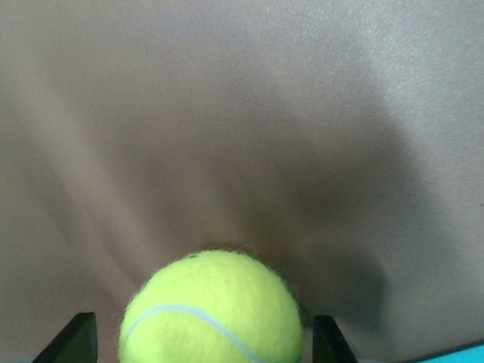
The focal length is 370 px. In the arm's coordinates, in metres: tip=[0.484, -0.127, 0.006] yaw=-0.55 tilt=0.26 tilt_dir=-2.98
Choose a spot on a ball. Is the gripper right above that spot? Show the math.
Ball: at (210, 340)
Going straight down, the gripper lands at: (212, 314)
Error right in the picture ≈ 0.011 m
Error up in the picture ≈ 0.026 m (measured parallel to the ground, though from here the point appears below the landing spot)
Picture right, in the arm's axes = (cos(yaw), sin(yaw)) = (cos(-0.55), sin(-0.55)) = (0.853, -0.523)
Picture up, in the arm's axes = (-sin(yaw), cos(yaw)) = (0.523, 0.853)
Move = error right × picture right + error up × picture up = 0.011 × (0.853, -0.523) + 0.026 × (0.523, 0.853) = (0.023, 0.016) m
Goal = tip + move = (0.484, -0.127) + (0.023, 0.016) = (0.507, -0.111) m
Distance to move = √(0.023² + 0.016²) = 0.028 m
Lined up (within 0.02 m)? 0.028 ≥ 0.02, so no
